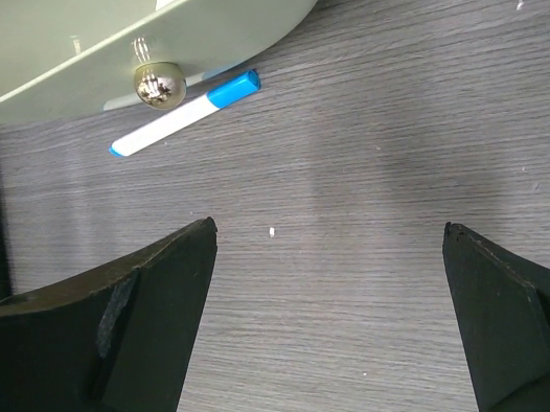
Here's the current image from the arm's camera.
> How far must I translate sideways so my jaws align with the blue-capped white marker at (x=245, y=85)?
Left: 4.8 cm.
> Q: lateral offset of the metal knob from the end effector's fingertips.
Left: 7.6 cm.
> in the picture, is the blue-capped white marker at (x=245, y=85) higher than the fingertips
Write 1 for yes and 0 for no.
1.
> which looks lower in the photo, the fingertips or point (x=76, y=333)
Point (x=76, y=333).
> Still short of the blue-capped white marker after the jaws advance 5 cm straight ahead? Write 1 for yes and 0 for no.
1
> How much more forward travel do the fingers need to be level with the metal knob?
7.1 cm.
